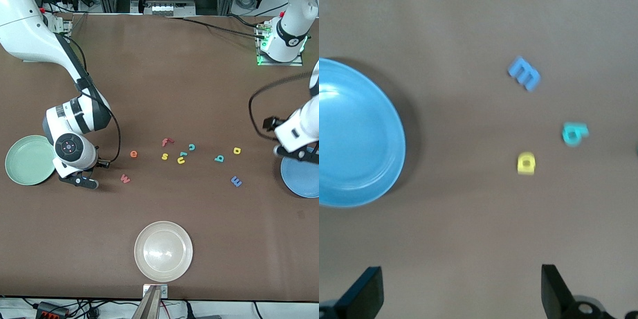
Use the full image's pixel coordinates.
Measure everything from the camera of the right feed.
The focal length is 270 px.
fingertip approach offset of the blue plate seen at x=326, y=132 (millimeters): 204
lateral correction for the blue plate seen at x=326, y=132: left
